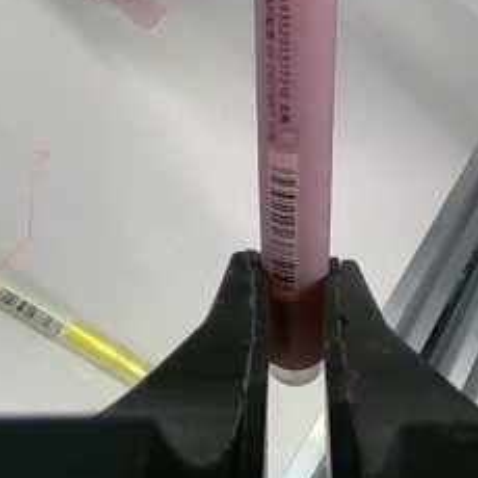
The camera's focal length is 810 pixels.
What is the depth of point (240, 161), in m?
0.358
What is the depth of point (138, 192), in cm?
32.5
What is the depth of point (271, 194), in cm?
12.0
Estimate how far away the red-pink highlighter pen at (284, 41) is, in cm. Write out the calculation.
Physical size ≈ 1.0 cm
Opposite edges: (256, 41), (335, 41)
Size in the image = 335 − 256 = 79 px
Depth = focal length × physical size / size in the image = 810 × 1.0 / 79 = 10.3 cm
